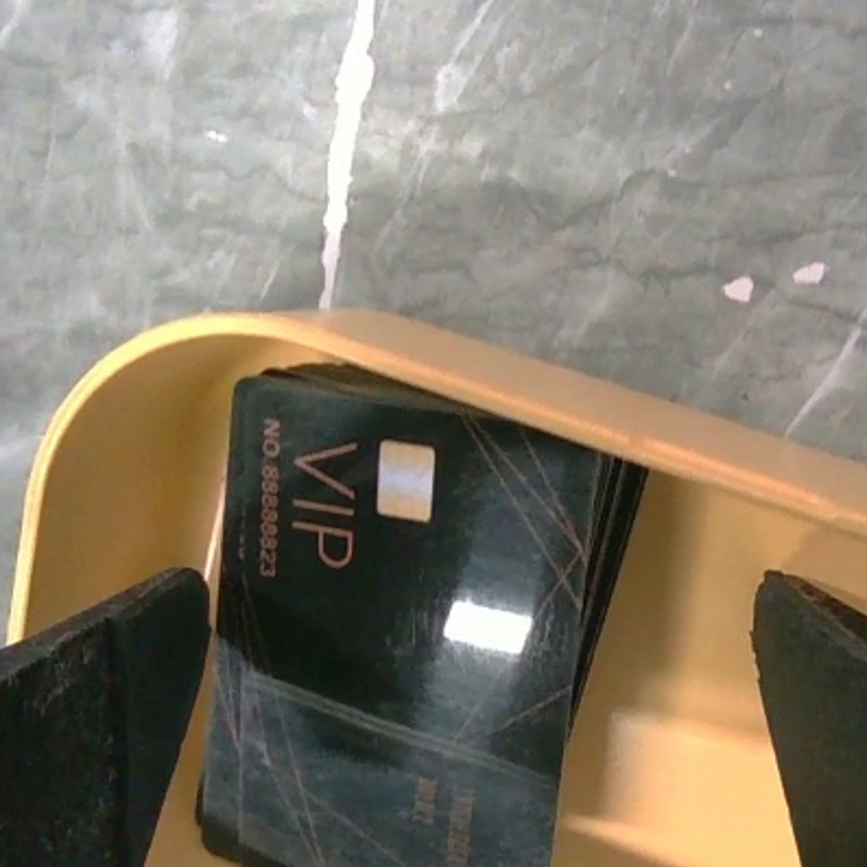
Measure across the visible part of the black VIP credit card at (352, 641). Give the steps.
Physical size ≈ 5.9 cm
Edges: (219, 612), (579, 692)
Size in pixels = √((579 − 219)² + (692 − 612)²) = 369 px
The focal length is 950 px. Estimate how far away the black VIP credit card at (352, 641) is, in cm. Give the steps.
Distance = focal length × physical size ÷ size in pixels = 950 × 5.9 ÷ 369 = 15.2 cm
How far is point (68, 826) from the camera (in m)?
0.104
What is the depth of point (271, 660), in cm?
15.1
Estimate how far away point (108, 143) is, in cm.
17.2
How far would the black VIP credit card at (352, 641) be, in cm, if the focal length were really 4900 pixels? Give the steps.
Distance = focal length × physical size ÷ size in pixels = 4900 × 5.9 ÷ 369 = 78.3 cm
